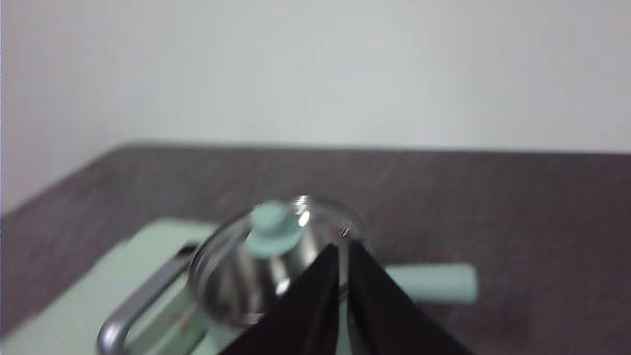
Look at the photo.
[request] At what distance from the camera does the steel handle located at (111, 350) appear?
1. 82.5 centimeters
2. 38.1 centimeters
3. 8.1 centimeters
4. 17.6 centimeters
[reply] 2
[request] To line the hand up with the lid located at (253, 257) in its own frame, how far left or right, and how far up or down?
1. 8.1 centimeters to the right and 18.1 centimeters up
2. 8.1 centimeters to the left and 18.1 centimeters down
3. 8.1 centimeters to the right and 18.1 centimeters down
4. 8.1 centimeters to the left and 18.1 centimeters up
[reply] 2
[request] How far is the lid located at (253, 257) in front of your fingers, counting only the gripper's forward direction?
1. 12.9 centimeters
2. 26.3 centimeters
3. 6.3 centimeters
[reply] 2
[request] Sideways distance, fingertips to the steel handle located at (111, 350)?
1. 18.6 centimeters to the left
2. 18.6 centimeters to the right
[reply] 1
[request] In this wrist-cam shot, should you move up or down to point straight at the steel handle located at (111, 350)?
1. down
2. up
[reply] 1
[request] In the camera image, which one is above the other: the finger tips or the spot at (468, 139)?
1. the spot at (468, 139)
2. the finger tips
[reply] 1
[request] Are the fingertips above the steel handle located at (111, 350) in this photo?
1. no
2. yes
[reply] 2
